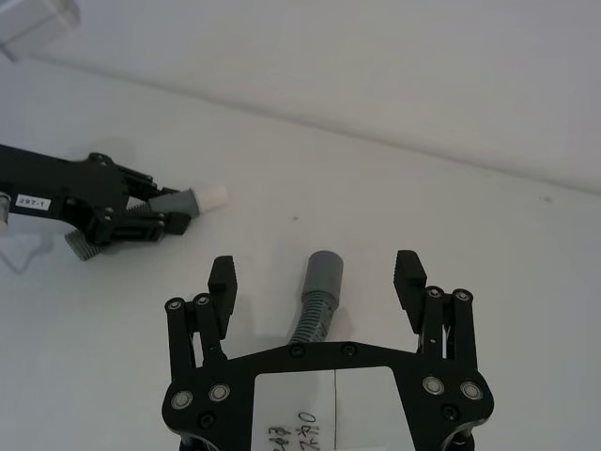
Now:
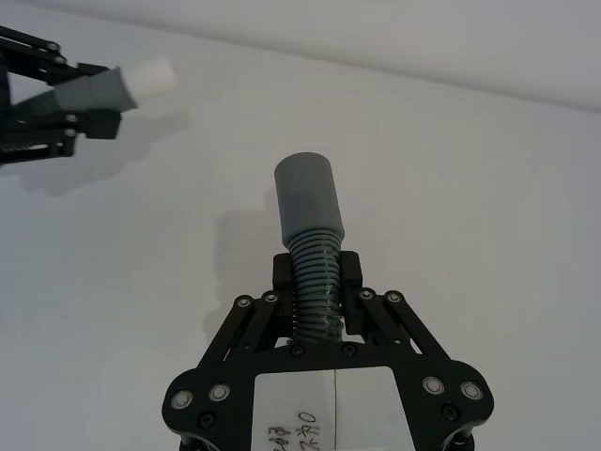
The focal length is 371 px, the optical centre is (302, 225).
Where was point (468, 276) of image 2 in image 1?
hidden
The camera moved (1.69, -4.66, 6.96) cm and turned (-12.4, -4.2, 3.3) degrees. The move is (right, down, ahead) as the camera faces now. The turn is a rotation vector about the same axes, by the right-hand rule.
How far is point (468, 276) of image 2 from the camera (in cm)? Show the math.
Same point in image 1: hidden, so can't triangulate
Estimated depth ≈ 25.8 cm
